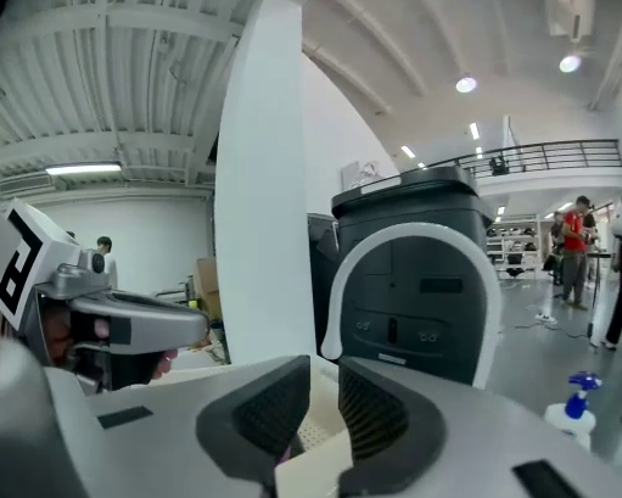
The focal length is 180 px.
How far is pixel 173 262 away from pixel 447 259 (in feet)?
12.926

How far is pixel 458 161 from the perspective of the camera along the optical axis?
4.065 m

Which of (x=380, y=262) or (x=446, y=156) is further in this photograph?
(x=446, y=156)

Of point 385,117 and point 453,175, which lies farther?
point 385,117

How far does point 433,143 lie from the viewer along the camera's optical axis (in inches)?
173.36

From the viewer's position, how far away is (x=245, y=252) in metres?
0.458

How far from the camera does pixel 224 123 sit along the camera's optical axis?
0.561m

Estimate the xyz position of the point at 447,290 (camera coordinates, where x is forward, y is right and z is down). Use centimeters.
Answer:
(41.9, 37.5, 10.8)

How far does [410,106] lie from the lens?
13.932 feet

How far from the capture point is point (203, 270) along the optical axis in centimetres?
133.5

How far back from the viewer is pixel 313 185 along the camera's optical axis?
185.1 cm

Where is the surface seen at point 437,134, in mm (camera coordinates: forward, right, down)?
(4171, 3508, -3389)

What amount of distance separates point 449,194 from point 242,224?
1.852 feet

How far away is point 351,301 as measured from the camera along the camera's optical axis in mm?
653

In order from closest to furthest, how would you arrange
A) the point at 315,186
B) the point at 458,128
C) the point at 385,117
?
1. the point at 315,186
2. the point at 458,128
3. the point at 385,117

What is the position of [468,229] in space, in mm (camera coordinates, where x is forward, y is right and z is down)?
(406, 429, -64)

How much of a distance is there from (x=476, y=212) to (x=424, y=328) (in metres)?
0.374

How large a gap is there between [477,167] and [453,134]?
115.8cm

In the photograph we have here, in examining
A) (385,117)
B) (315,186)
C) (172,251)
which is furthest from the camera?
(385,117)

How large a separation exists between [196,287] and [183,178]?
2660 millimetres

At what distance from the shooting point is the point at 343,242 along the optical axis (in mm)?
695

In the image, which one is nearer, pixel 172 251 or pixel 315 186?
pixel 315 186

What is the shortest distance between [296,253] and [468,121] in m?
6.271
